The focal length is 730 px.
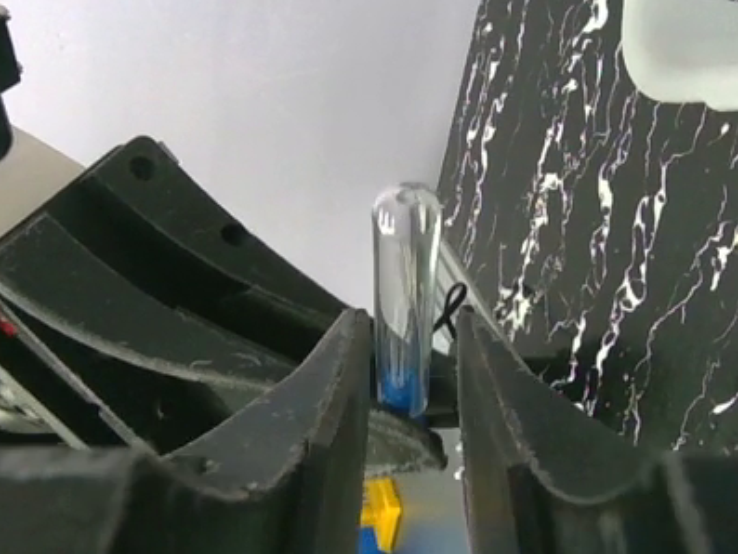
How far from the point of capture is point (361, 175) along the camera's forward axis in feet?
2.81

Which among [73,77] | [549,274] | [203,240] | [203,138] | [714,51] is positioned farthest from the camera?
[203,138]

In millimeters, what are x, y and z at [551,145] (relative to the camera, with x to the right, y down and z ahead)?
(150, -108, 584)

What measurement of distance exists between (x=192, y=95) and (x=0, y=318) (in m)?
0.62

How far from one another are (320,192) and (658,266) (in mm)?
486

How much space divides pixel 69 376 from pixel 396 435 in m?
0.09

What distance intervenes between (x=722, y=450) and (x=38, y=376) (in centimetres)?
34.7

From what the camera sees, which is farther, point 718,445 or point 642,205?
point 642,205

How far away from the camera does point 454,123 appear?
797 mm

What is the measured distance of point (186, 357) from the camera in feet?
0.60

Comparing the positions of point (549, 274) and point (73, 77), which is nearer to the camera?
point (549, 274)

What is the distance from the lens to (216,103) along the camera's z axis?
30.72 inches

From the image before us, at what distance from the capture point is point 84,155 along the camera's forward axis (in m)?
0.79

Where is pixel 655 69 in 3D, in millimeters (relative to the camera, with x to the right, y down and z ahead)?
(119, -86, 289)

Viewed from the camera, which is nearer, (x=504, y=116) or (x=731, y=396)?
(x=731, y=396)

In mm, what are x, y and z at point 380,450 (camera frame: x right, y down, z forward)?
(3, 40, 173)

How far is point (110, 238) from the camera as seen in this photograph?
20.8cm

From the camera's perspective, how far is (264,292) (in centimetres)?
19.9

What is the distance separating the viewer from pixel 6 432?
10.76 inches

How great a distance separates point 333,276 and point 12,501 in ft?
2.92

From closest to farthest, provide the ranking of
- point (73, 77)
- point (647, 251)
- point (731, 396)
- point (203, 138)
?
point (731, 396)
point (647, 251)
point (73, 77)
point (203, 138)

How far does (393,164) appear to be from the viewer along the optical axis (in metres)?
0.86

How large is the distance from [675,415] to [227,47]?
1.843 feet
